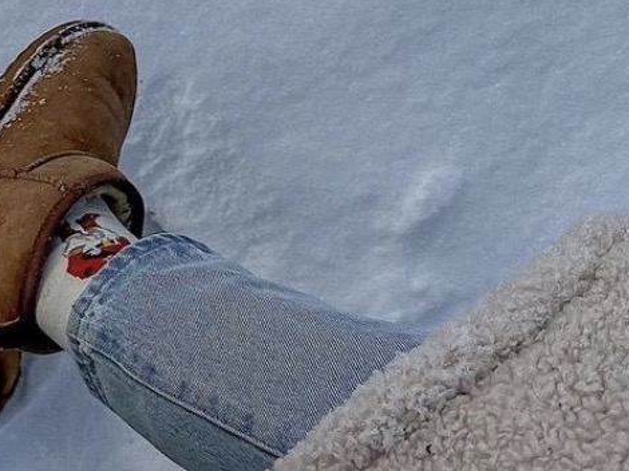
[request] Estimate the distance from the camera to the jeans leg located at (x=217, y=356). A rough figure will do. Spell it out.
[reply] One thousand forty-nine millimetres.
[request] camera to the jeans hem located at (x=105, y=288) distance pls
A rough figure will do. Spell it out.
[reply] One thousand one hundred thirty-one millimetres.
